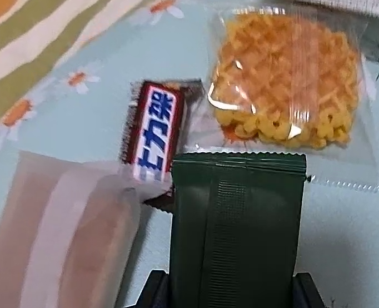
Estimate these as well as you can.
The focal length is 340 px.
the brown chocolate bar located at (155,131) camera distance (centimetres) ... 16.8
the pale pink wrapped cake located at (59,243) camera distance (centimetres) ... 12.6
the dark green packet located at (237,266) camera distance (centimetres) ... 10.9
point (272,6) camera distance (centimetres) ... 18.5
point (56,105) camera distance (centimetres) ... 20.4
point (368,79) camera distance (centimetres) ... 19.7
